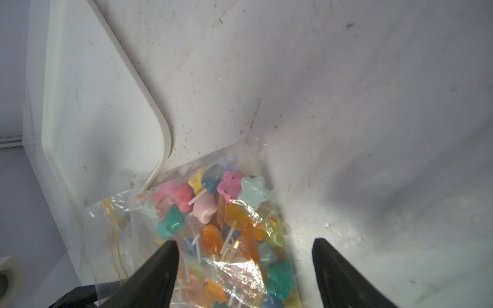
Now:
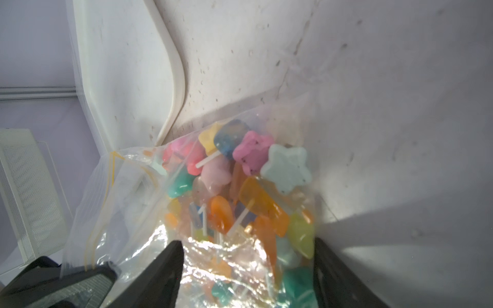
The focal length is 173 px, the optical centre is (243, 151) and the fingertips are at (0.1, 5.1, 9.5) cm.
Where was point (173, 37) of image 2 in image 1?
[160, 107]
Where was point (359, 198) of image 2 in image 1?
[298, 210]
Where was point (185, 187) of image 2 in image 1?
[177, 225]
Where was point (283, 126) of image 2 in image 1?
[246, 165]
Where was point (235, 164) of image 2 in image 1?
[219, 196]
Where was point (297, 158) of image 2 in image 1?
[258, 183]
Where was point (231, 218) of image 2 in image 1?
[220, 239]
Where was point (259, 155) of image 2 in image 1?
[235, 186]
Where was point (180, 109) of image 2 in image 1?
[166, 159]
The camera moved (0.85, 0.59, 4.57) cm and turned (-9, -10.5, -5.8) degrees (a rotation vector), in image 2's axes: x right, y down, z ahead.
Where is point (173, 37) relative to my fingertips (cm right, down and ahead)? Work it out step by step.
Match in image 1: (160, 107)
Lens distortion: small, but non-square pixels can throw off triangulation
Depth by eye ≈ 13.6 cm
Right of the camera ≈ -5.5 cm
Down from the camera ≈ -8.3 cm
From the fingertips = (right, down, depth) - fingertips = (-5.5, -8.3, 13.6) - (0.1, 5.1, 9.5) = (-5.6, -13.4, 4.1) cm
Would closing now pinch that exact spot? no
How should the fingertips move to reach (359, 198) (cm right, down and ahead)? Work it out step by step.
Match in image 1: (298, 210)
Lens distortion: small
With the camera's turn undone = (298, 210) rotated by (9, 10.5, 5.8) degrees = (327, 191)
Disparity in x = 327 - 359 = -32 px
Pixels from centre = 327 - 243 = 84 px
Depth = (focal length × move right - pixels from centre × move ahead) / disparity = (173 × 0.85 - 84 × 4.57) / (-32) = (147.05 - 383.88) / (-32) = -236.83 / (-32) = 7.4 cm
Right of the camera = (x - centre x) × depth / focal length = (359 - 243) × 7.4 / 173 = 5.0 cm
Down from the camera = (y - centre y) × depth / focal length = (198 - 151) × 7.4 / 173 = 2.0 cm
From the fingertips = (right, down, depth) - fingertips = (5.0, 2.0, 7.4) - (0.1, 5.1, 9.5) = (4.9, -3.1, -2.1) cm
Would closing now pinch that exact spot? no
